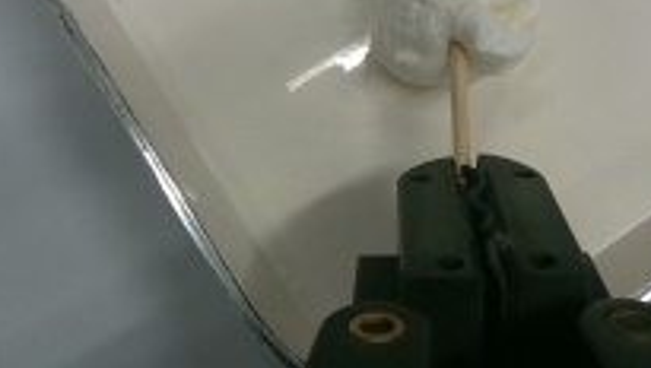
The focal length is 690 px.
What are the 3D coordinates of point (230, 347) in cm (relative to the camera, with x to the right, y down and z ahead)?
(-1.5, 2.6, 11.1)

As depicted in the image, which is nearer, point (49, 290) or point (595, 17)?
point (49, 290)

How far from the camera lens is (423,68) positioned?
0.329ft

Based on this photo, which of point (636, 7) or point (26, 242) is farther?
point (636, 7)

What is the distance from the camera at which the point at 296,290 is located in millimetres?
113

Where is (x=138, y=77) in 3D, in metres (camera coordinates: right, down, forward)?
(-0.031, -0.018, 0.121)

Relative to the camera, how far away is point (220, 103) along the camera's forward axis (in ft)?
0.404

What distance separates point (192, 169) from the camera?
11.5 centimetres

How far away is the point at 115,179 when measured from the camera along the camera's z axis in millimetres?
119

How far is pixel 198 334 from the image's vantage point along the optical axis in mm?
112

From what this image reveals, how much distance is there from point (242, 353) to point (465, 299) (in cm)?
4.7

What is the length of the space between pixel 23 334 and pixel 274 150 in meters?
0.048

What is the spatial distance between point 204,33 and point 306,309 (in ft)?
0.174

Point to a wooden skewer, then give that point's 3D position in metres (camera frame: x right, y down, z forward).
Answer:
(458, 106), at (0.019, -0.011, 0.096)

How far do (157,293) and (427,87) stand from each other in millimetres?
59

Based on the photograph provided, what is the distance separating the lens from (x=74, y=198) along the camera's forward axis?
0.385 feet

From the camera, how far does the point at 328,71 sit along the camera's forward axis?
127 mm
